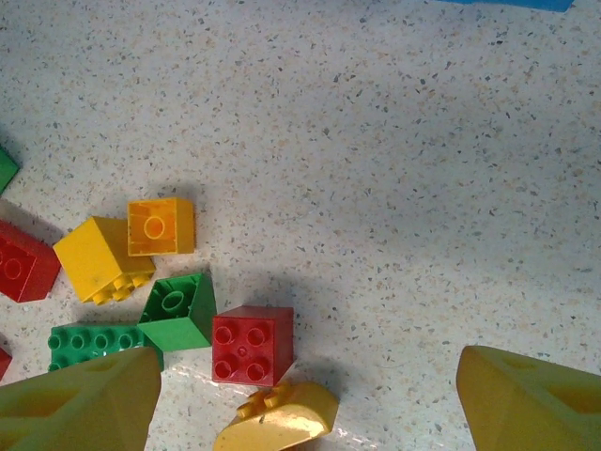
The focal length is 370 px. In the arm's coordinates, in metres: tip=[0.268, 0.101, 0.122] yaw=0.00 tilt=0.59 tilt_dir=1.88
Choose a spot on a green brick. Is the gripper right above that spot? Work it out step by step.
Green brick: at (9, 168)
Going straight down, the gripper lands at: (346, 311)
Error right in the image ≈ -0.225 m
Error up in the image ≈ 0.091 m
Image right, in the arm's axes = (cos(yaw), sin(yaw)) = (cos(0.00), sin(0.00)) = (1.000, 0.000)
Image up, in the arm's axes = (-sin(yaw), cos(yaw)) = (0.000, 1.000)
Move = error right · image right + error up · image up = -0.225 · (1.000, 0.000) + 0.091 · (0.000, 1.000) = (-0.225, 0.091) m
New position = tip + move = (0.268, 0.101) + (-0.225, 0.091) = (0.043, 0.192) m
Distance to move = √((-0.225)² + 0.091²) = 0.243 m
Lined up (within 0.02 m)? 0.243 ≥ 0.02, so no
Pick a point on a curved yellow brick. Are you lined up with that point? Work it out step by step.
Curved yellow brick: at (285, 417)
Going straight down, the gripper lands at: (346, 311)
Error right in the image ≈ -0.028 m
Error up in the image ≈ -0.047 m
Image right, in the arm's axes = (cos(yaw), sin(yaw)) = (cos(0.00), sin(0.00)) = (1.000, 0.000)
Image up, in the arm's axes = (-sin(yaw), cos(yaw)) = (0.000, 1.000)
Move = error right · image right + error up · image up = -0.028 · (1.000, 0.000) + (-0.047) · (0.000, 1.000) = (-0.028, -0.047) m
New position = tip + move = (0.268, 0.101) + (-0.028, -0.047) = (0.240, 0.054) m
Distance to move = √((-0.028)² + (-0.047)²) = 0.055 m
Lined up (within 0.02 m)? 0.055 ≥ 0.02, so no
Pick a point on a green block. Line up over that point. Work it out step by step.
Green block: at (178, 314)
Going straight down, the gripper lands at: (346, 311)
Error right in the image ≈ -0.090 m
Error up in the image ≈ -0.002 m
Image right, in the arm's axes = (cos(yaw), sin(yaw)) = (cos(0.00), sin(0.00)) = (1.000, 0.000)
Image up, in the arm's axes = (-sin(yaw), cos(yaw)) = (0.000, 1.000)
Move = error right · image right + error up · image up = -0.090 · (1.000, 0.000) + (-0.002) · (0.000, 1.000) = (-0.090, -0.002) m
New position = tip + move = (0.268, 0.101) + (-0.090, -0.002) = (0.178, 0.099) m
Distance to move = √((-0.090)² + (-0.002)²) = 0.090 m
Already lined up (within 0.02 m)? 0.090 ≥ 0.02, so no
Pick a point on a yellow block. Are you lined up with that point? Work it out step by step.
Yellow block: at (99, 267)
Going straight down, the gripper lands at: (346, 311)
Error right in the image ≈ -0.133 m
Error up in the image ≈ 0.024 m
Image right, in the arm's axes = (cos(yaw), sin(yaw)) = (cos(0.00), sin(0.00)) = (1.000, 0.000)
Image up, in the arm's axes = (-sin(yaw), cos(yaw)) = (0.000, 1.000)
Move = error right · image right + error up · image up = -0.133 · (1.000, 0.000) + 0.024 · (0.000, 1.000) = (-0.133, 0.024) m
New position = tip + move = (0.268, 0.101) + (-0.133, 0.024) = (0.135, 0.125) m
Distance to move = √((-0.133)² + 0.024²) = 0.135 m
Lined up (within 0.02 m)? 0.135 ≥ 0.02, so no
